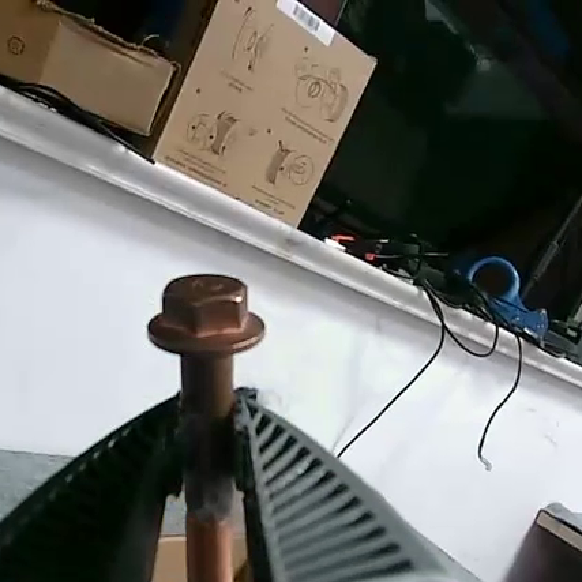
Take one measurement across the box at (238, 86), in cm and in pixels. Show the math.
True span ~ 17.8 cm
Edge pixels: (173, 56), (342, 135)
Span in pixels = sqrt((342 - 173)**2 + (135 - 56)**2) = 187 px
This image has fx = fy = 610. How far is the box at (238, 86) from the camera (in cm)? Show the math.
Depth = focal length * true span / span in pixels = 610 * 17.8 / 187 = 58.1 cm
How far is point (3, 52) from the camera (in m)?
0.38
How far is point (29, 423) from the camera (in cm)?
51.9
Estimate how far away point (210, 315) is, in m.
0.11
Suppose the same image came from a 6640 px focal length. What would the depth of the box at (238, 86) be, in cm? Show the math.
Depth = focal length * true span / span in pixels = 6640 * 17.8 / 187 = 632.0 cm
